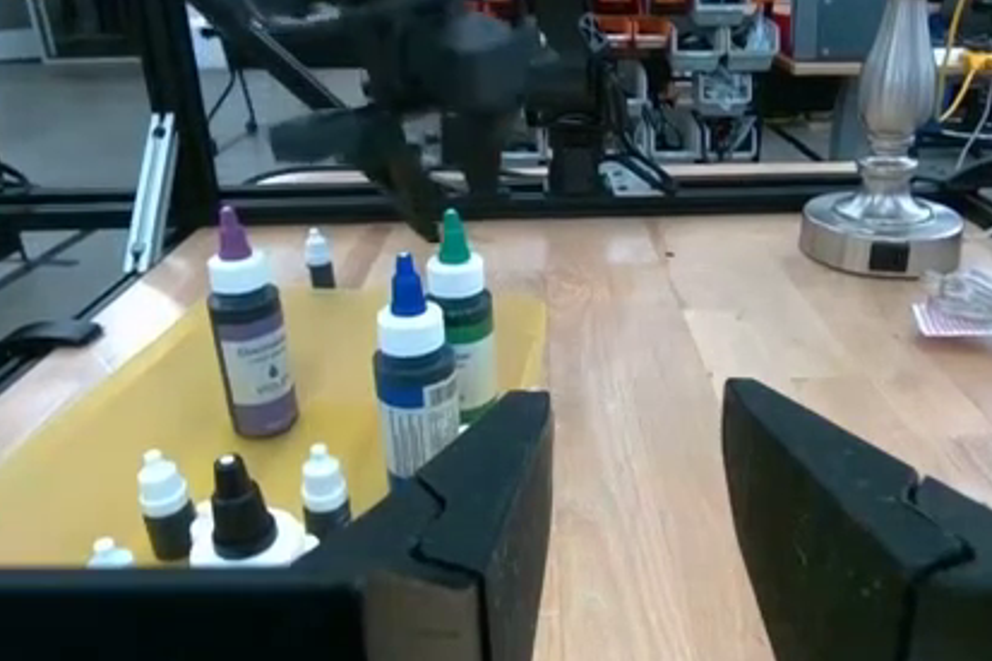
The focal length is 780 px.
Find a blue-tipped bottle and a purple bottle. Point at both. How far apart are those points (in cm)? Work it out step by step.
Blue-tipped bottle: pixel (411, 359), depth ~ 31.4 cm
Purple bottle: pixel (241, 304), depth ~ 37.4 cm
Offset in the image plane ~ 9.7 cm
Depth offset = 37.4 - 31.4 = 6.0 cm
Straight-line distance = sqrt(offset in the image plane**2 + depth offset**2) = sqrt(9.7**2 + 6.0**2) = 11.4 cm
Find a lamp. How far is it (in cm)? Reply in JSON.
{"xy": [877, 231], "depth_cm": 59.4}
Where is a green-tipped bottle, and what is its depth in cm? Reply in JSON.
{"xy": [455, 270], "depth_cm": 36.3}
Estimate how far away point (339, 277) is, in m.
0.609
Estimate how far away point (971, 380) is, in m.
0.452
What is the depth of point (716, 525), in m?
0.341
